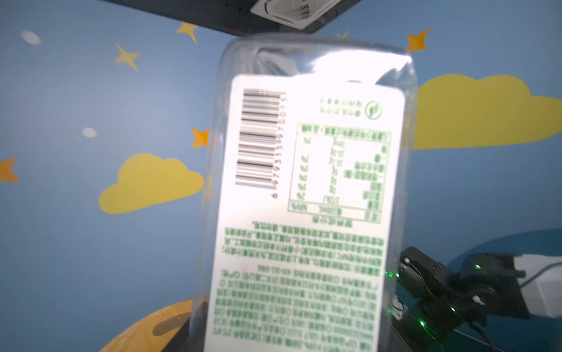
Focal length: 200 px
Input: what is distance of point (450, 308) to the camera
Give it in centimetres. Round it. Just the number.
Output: 30
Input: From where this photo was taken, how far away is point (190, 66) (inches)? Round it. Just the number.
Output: 21
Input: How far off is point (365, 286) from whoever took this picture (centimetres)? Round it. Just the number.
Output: 6
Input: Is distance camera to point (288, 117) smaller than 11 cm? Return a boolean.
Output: True
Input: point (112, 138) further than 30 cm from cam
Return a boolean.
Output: True
